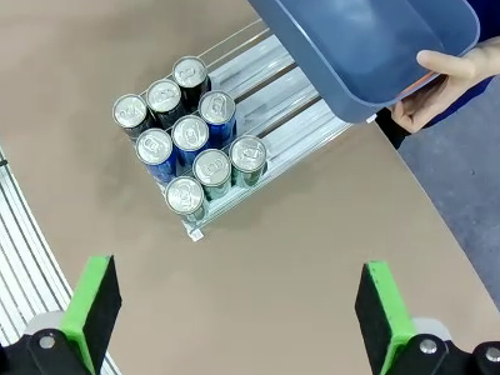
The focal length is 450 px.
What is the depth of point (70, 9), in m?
0.84
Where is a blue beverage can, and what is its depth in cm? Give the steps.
Pixel: (190, 130)
Endpoints: (185, 116), (197, 154)
Size in pixels = sqrt((197 - 185)**2 + (154 - 116)**2) = 40 px
True size ~ 5.6 cm
Depth = focal length * true size / size in pixels = 450 * 5.6 / 40 = 63.0 cm
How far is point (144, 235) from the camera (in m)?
0.72
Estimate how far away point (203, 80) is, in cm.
66.2
